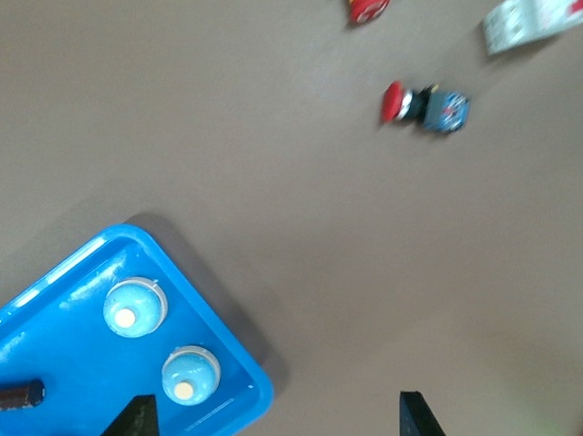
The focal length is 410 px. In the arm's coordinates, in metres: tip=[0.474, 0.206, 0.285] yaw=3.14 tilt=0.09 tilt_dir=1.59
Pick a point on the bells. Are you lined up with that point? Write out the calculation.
Bells: at (191, 377)
Spot straight below the gripper: (292, 249)
Gap right in the picture: about -0.110 m
Gap up in the picture: about -0.129 m
Picture right, in the arm's axes = (cos(yaw), sin(yaw)) = (cos(3.14), sin(3.14)) = (-1.000, 0.002)
Picture up, in the arm's axes = (-sin(yaw), cos(yaw)) = (-0.002, -1.000)
Move = gap right * picture right + gap up * picture up = -0.110 * (-1.000, 0.002) + (-0.129) * (-0.002, -1.000) = (0.110, 0.129) m
Goal = tip + move = (0.474, 0.206) + (0.110, 0.129) = (0.584, 0.335) m
Distance to move = sqrt(0.110^2 + 0.129^2) = 0.170 m
Lined up (within 0.02 m)? 0.170 >= 0.02, so no
